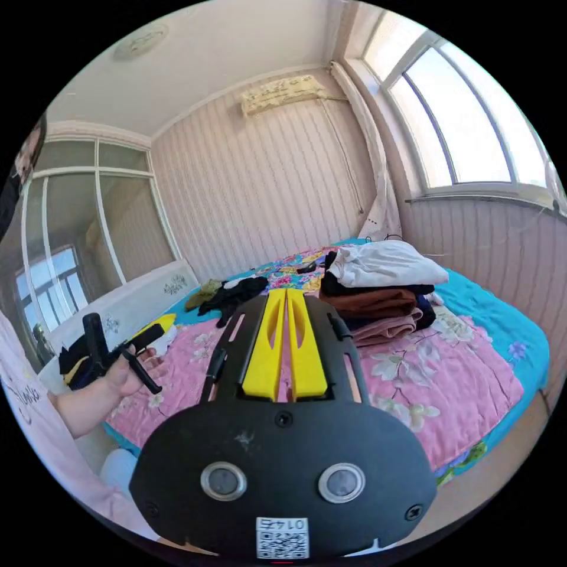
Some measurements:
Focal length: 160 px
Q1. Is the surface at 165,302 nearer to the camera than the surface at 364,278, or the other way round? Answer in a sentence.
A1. Between the surface at 364,278 and the surface at 165,302, the one closer to the camera is the surface at 364,278.

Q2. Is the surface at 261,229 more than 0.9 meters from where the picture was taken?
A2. Yes

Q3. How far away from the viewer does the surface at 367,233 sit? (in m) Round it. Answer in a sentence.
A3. The z-distance from the camera to the surface at 367,233 is 1.9 meters.

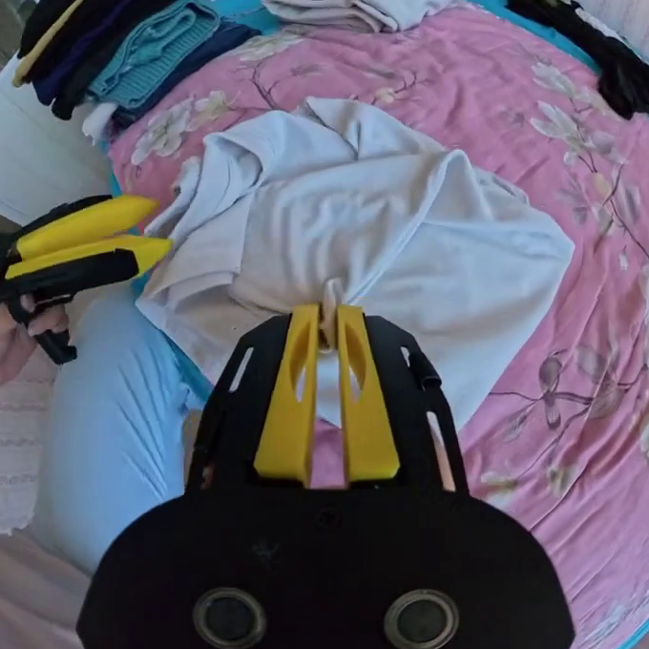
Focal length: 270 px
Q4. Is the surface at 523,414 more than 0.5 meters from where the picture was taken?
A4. No

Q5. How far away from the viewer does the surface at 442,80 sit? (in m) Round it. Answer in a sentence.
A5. The z-distance from the camera to the surface at 442,80 is 0.3 meters.

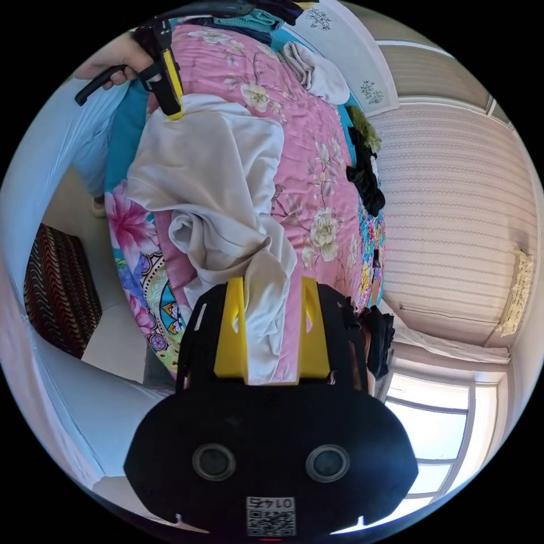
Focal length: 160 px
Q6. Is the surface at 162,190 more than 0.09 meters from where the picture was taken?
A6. Yes

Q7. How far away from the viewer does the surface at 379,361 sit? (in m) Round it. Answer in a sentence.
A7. The z-distance from the camera to the surface at 379,361 is 0.5 meters.

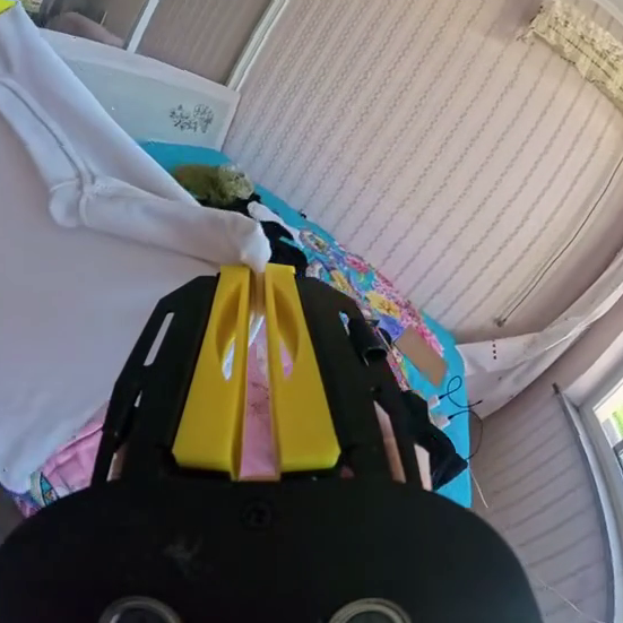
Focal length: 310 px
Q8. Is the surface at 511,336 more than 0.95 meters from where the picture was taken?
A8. Yes

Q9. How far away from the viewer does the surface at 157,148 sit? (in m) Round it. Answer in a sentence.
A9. The z-distance from the camera to the surface at 157,148 is 1.7 meters.

